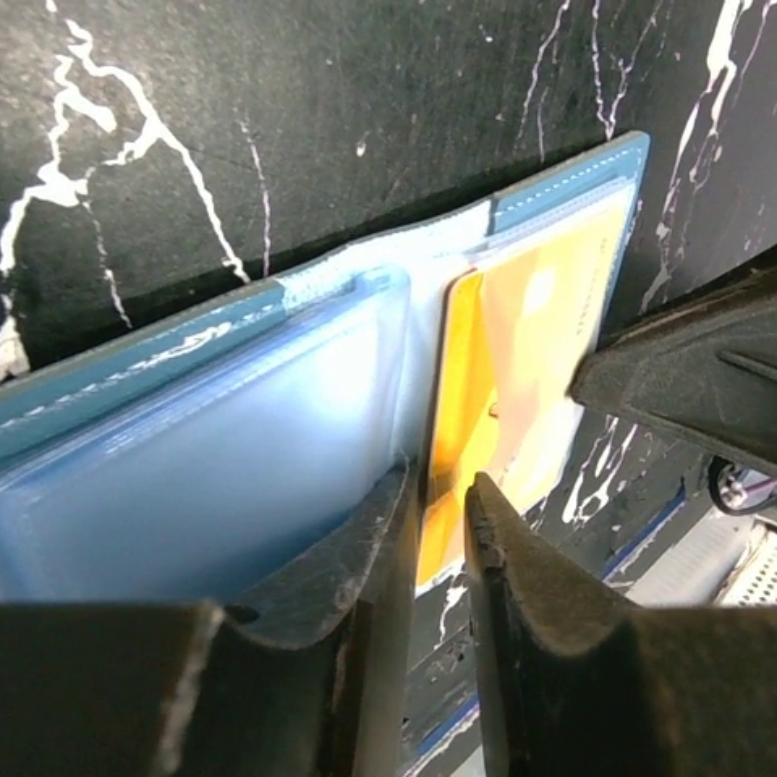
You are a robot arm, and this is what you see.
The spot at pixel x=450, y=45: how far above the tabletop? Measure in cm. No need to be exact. 0
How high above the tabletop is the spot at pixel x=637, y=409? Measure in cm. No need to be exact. 2
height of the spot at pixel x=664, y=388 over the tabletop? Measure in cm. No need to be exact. 3
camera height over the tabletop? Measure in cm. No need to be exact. 7
